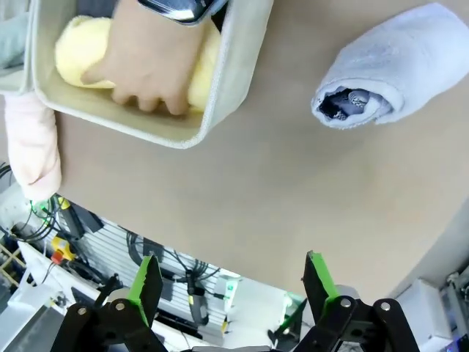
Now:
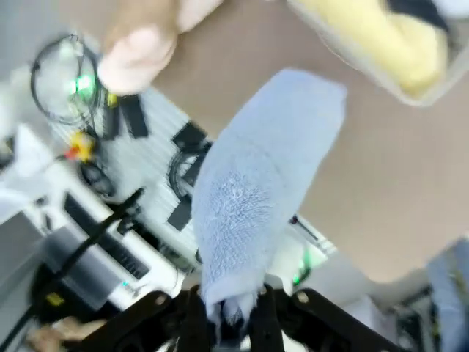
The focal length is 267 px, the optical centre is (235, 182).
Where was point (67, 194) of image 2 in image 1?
[73, 289]
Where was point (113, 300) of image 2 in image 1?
out of view
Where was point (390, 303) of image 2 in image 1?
[444, 277]
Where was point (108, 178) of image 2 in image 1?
[96, 269]
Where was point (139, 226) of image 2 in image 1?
hidden
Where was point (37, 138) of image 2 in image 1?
[33, 249]
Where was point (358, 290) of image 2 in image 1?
[409, 277]
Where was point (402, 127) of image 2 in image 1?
[275, 141]
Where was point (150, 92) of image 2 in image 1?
hidden
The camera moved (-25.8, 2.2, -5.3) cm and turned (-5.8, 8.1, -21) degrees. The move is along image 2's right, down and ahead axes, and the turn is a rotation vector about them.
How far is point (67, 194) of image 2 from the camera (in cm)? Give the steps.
In image 1: (73, 289)
Lens distortion: too large to triangulate
Depth by eye ≈ 88.1 cm
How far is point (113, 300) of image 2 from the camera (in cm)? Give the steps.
In image 1: out of view, so can't triangulate
Depth by eye ≈ 117.6 cm
